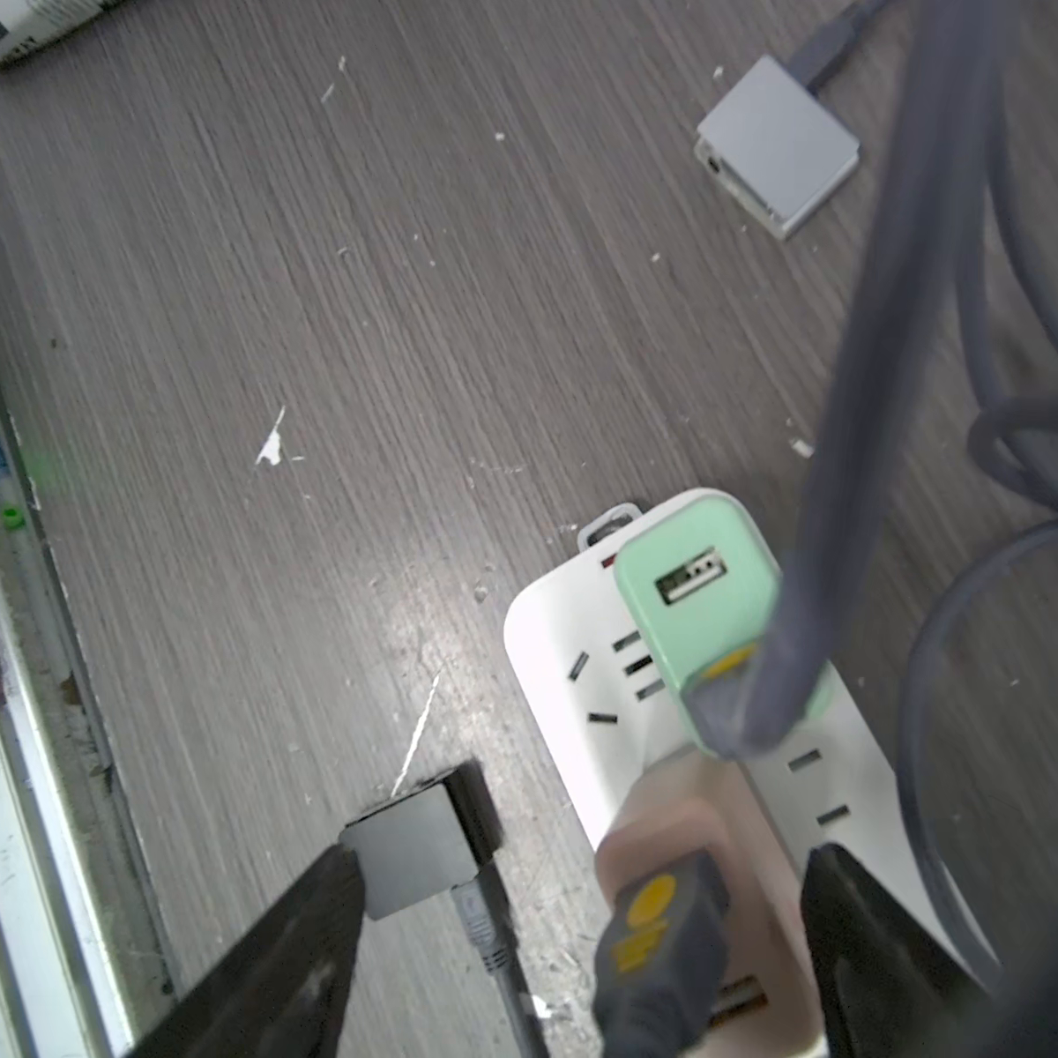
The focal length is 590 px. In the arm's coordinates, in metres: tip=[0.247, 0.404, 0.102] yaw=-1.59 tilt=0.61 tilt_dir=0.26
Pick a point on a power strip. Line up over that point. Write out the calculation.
Power strip: pixel (604, 707)
Where the gripper would land: (612, 839)
Gap right in the image ≈ -0.008 m
Gap up in the image ≈ 0.017 m
Image right, in the arm's axes = (cos(yaw), sin(yaw)) = (cos(-1.59), sin(-1.59)) = (-0.019, -1.000)
Image up, in the arm's axes = (-sin(yaw), cos(yaw)) = (1.000, -0.019)
Move = gap right × image right + gap up × image up = -0.008 × (-0.019, -1.000) + 0.017 × (1.000, -0.019) = (0.017, 0.008) m
Target = tip + move = (0.247, 0.404) + (0.017, 0.008) = (0.264, 0.412) m
Length of the move = √(0.017² + 0.008²) = 0.019 m
Lined up before moving (within 0.02 m)? 0.019 < 0.02, so yes
